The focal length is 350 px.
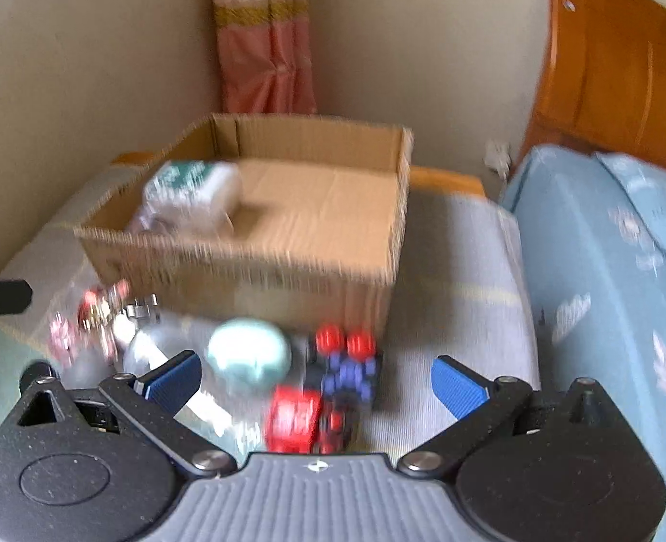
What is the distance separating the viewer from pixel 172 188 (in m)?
0.30

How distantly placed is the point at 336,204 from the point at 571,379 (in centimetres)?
52.5

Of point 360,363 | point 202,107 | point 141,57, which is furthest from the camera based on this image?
point 202,107

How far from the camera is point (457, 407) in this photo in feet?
0.36

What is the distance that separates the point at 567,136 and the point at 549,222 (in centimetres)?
33.0

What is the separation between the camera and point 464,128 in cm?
108.9

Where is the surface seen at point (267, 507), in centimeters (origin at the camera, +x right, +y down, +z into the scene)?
(-1.0, 3.6, 4.5)

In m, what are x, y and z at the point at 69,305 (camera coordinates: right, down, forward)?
(-0.253, 0.033, 0.276)

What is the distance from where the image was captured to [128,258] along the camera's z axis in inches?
9.50

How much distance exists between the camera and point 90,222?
249 millimetres

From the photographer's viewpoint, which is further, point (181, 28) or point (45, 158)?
point (181, 28)

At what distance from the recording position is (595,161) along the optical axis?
81.5 centimetres

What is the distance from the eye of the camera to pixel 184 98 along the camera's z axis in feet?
2.38

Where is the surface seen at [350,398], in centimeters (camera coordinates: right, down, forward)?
(1.1, 7.7, 20.9)

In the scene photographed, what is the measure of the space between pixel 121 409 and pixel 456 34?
1.19 meters

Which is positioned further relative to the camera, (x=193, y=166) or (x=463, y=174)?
(x=463, y=174)

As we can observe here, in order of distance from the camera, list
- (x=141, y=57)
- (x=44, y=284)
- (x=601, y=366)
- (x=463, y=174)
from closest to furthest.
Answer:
(x=44, y=284)
(x=601, y=366)
(x=141, y=57)
(x=463, y=174)

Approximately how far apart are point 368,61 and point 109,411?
3.848 feet

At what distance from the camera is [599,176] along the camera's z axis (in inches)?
29.66

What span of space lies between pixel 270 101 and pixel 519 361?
824mm

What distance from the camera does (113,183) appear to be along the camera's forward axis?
420 millimetres

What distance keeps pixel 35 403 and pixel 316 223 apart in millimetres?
299
